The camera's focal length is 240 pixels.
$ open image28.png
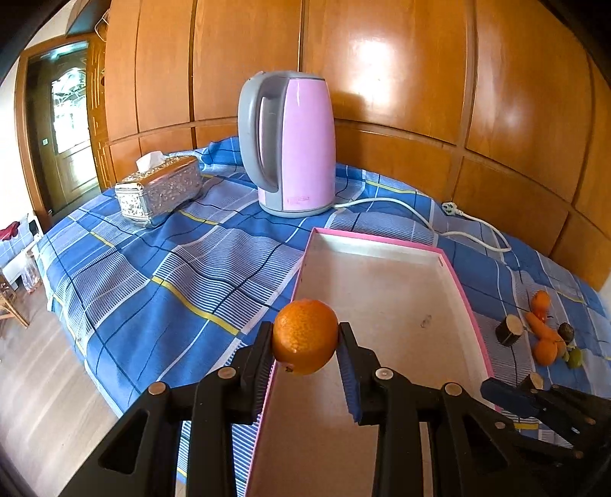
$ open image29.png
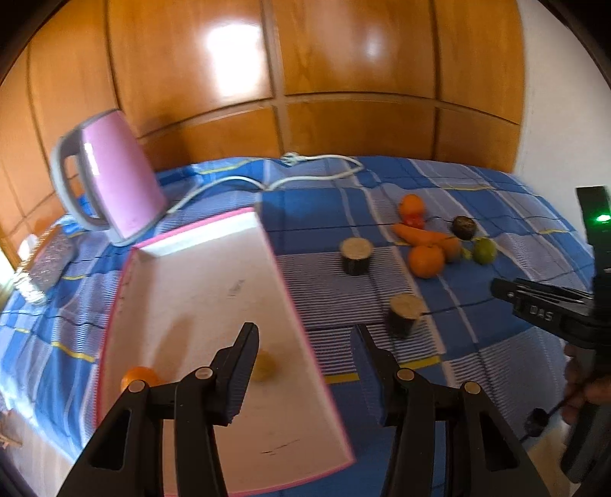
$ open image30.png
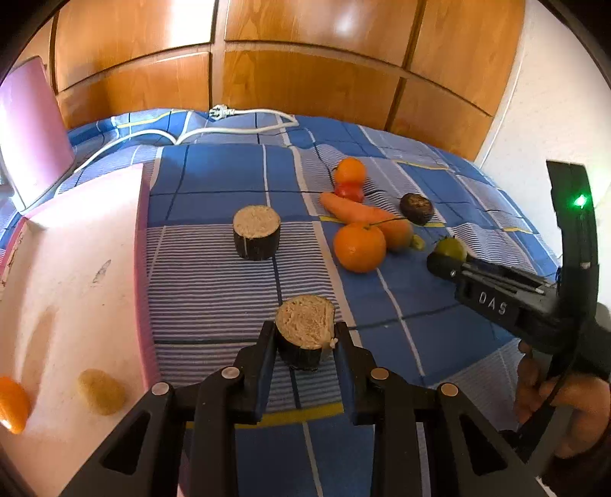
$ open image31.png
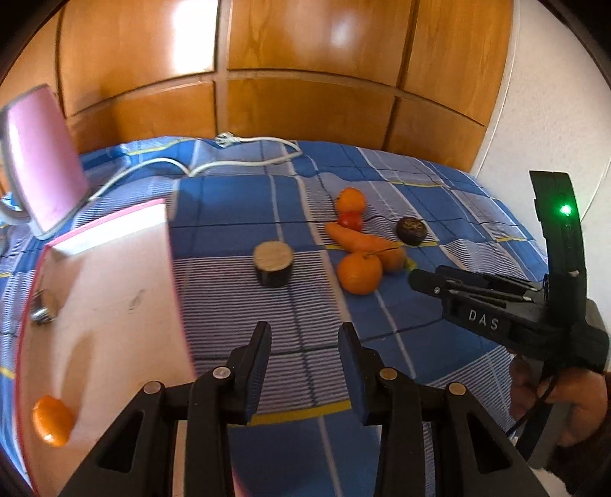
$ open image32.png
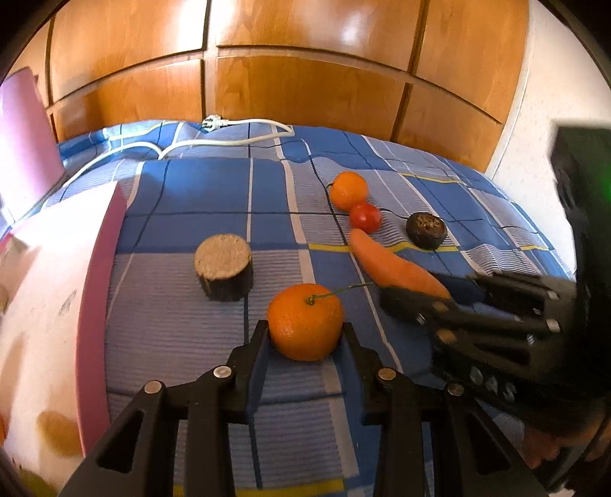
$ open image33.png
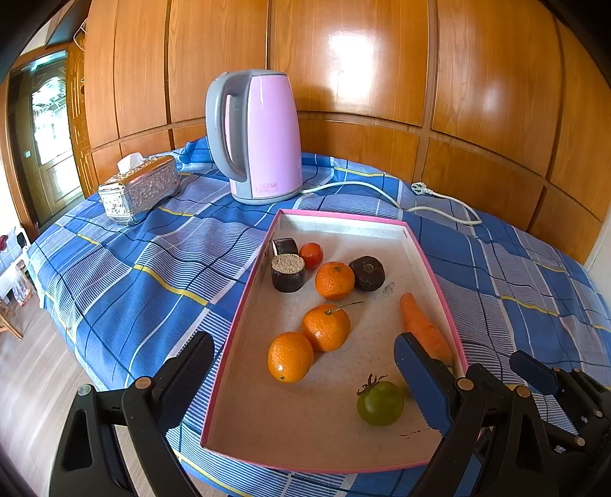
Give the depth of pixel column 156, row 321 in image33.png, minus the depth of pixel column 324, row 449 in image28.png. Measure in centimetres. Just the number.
7.3
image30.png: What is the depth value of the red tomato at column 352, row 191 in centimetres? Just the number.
22.1
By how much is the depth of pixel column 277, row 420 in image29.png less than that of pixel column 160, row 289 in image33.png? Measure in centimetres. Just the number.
9.7
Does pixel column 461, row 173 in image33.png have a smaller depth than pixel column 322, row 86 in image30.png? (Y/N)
N
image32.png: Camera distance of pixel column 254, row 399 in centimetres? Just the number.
7.3
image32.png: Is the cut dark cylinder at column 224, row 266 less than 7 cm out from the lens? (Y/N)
N
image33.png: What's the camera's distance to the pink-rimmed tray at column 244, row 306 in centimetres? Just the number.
19.6
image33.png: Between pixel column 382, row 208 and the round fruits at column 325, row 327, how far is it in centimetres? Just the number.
27.1
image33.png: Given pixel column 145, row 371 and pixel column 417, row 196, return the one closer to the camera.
pixel column 145, row 371
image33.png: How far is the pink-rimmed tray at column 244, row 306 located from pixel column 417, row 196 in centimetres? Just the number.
46.1
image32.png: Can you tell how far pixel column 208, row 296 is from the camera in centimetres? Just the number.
13.4
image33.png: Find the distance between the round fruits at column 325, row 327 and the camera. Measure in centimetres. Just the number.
17.4
